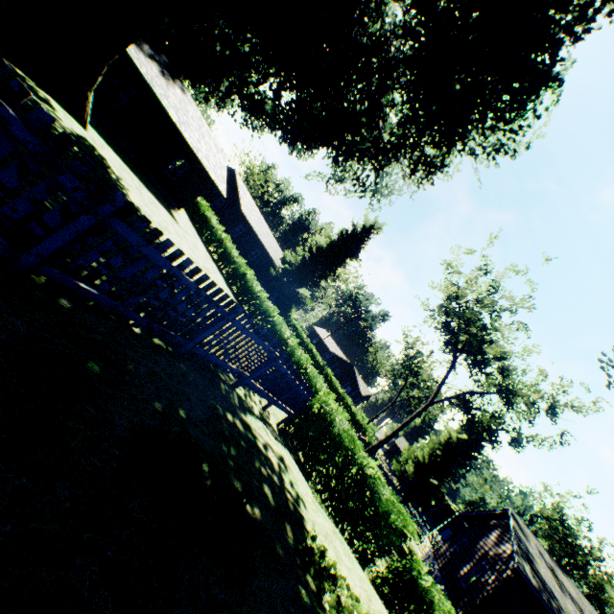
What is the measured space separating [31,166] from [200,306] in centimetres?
242

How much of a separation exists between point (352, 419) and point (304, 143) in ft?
110

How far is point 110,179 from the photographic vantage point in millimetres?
12094

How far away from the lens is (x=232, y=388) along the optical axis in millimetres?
6660

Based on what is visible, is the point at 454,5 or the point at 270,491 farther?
the point at 454,5

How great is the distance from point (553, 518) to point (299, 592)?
210ft

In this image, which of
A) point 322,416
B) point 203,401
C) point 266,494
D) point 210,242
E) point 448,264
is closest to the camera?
point 266,494

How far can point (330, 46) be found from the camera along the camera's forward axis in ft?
53.1

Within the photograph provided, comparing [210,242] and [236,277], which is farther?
[210,242]

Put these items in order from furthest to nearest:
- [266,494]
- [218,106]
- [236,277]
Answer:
[218,106] > [236,277] > [266,494]

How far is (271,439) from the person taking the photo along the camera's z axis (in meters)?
6.51

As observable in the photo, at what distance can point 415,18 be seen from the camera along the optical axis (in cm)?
1462

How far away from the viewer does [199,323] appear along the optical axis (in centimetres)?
481

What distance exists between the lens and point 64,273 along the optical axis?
312 cm

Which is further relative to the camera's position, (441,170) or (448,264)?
(448,264)

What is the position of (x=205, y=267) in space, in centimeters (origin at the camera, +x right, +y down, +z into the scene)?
(-626, -246, 1900)

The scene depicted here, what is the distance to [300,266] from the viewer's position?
41469mm

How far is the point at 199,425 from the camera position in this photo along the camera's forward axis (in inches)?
150

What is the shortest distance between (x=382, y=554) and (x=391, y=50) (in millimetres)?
19624

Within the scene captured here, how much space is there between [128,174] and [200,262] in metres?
5.70

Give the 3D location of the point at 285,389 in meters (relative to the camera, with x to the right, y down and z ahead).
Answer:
(-0.64, 2.43, 9.09)

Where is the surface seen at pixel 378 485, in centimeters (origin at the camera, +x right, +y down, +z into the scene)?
(225, 564, 968)

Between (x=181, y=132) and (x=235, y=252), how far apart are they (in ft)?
30.1
